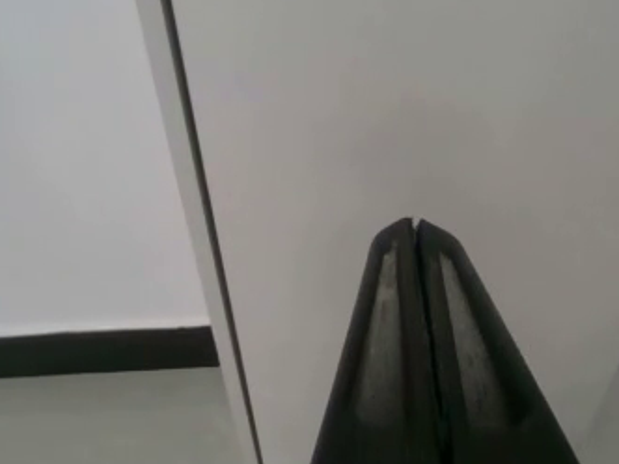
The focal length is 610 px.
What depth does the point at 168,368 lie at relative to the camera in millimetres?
854

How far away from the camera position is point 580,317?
14.67 inches

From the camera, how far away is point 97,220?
0.712m

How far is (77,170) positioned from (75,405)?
0.343 metres

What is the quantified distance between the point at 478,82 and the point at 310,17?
0.080 m

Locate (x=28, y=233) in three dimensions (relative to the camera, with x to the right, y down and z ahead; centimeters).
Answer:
(-31.7, 0.3, 72.4)

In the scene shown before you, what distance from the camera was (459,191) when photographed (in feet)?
1.005

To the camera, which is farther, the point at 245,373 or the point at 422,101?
the point at 245,373

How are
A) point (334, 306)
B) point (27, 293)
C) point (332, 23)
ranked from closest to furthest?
1. point (332, 23)
2. point (334, 306)
3. point (27, 293)

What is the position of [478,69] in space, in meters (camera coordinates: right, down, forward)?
(0.074, -0.071, 0.266)

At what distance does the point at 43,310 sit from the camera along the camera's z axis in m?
0.799

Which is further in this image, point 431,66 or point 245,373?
point 245,373

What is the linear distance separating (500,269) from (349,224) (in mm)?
96

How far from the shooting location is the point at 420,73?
26.7cm

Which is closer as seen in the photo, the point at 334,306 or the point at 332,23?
the point at 332,23

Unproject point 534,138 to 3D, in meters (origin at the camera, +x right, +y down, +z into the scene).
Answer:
(0.109, -0.045, 0.289)

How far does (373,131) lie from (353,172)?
0.078 feet

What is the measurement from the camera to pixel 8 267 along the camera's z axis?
756 mm

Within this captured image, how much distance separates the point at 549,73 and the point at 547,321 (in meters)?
0.171

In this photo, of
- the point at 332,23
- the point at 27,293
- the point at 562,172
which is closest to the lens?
the point at 332,23

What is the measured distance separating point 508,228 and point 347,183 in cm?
9.4

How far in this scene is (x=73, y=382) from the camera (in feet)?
2.815

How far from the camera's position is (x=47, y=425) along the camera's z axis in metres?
0.813
